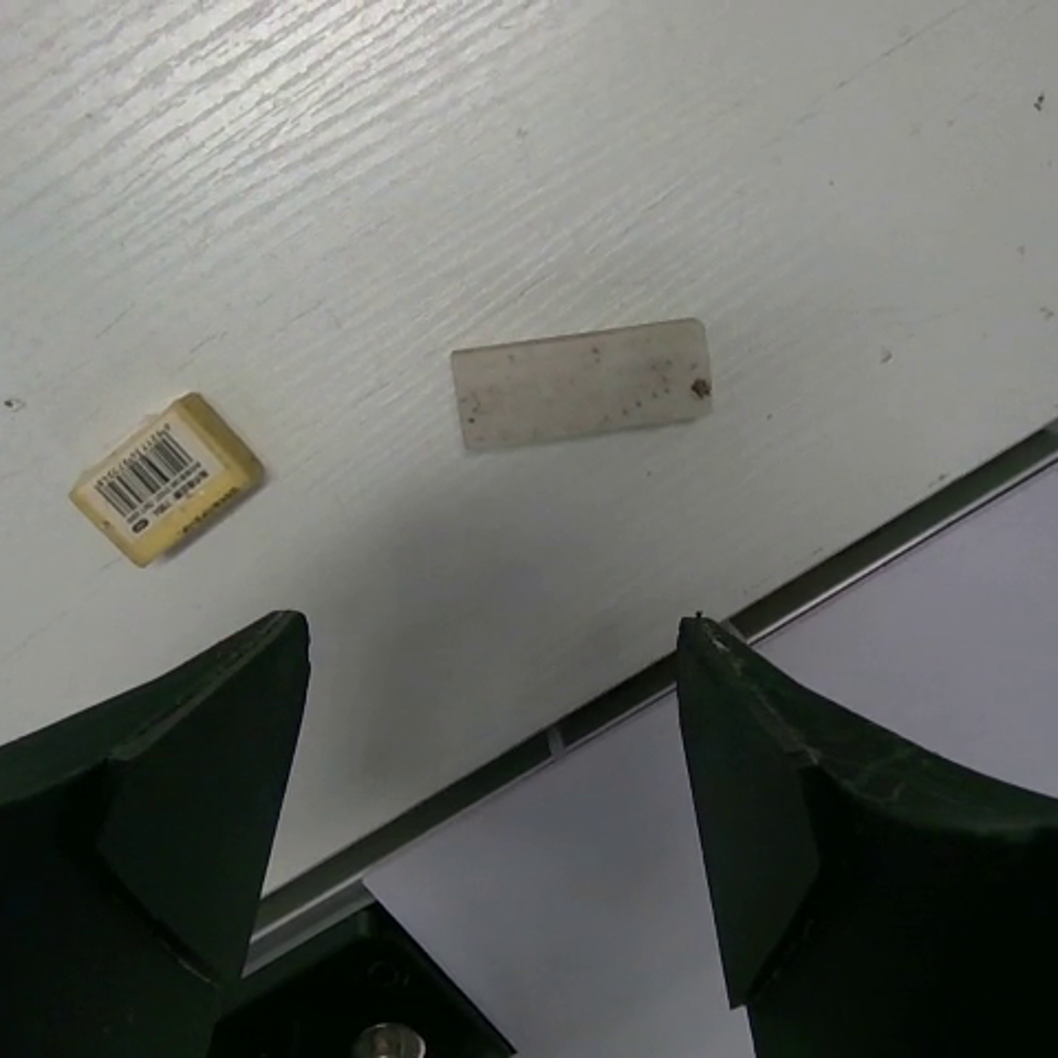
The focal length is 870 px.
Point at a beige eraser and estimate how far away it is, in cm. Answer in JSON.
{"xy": [186, 468], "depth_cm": 17.8}
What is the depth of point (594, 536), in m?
0.20
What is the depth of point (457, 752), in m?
0.22
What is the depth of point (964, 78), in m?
0.18
